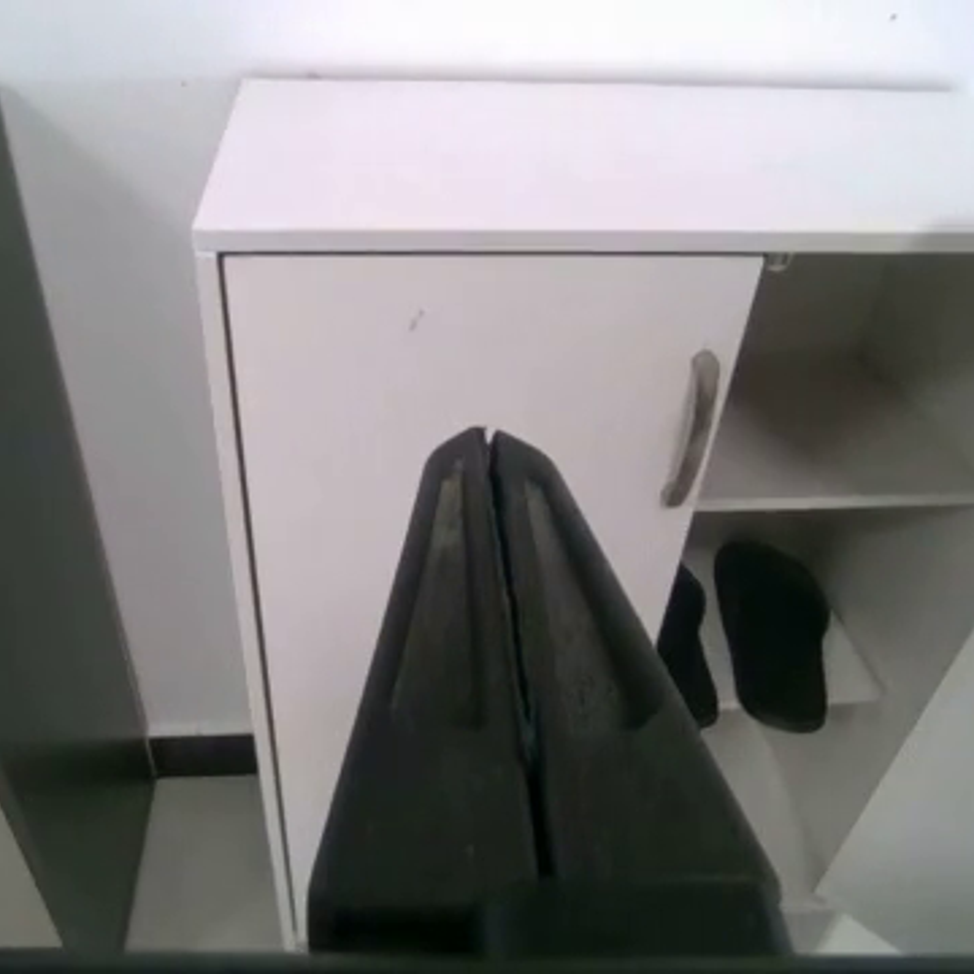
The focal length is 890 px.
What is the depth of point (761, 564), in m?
0.84
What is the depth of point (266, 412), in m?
0.47
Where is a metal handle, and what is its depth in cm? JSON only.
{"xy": [704, 366], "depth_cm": 47.3}
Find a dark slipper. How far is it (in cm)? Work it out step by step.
Location: (772, 596)
Endpoints: (730, 645), (825, 626)
Span in the image = √((825 - 730)² + (645 - 626)²) = 97 px
Actual span ≈ 8.8 cm
Depth = focal length · actual span / span in the image = 890 · 8.8 / 97 = 80.7 cm
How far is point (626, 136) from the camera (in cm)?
55.1
